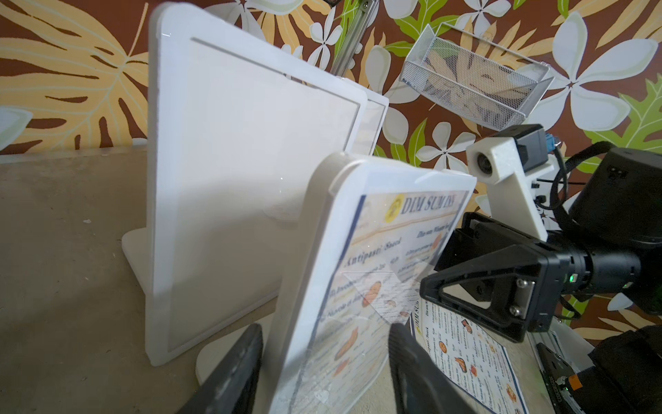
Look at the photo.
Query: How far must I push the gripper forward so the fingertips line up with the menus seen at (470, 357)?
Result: The forward offset of the menus seen at (470, 357) from the gripper's fingertips along the gripper's axis is 15.5 cm.
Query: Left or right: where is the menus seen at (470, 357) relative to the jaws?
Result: From the hand's current position, the menus seen at (470, 357) is to the right.
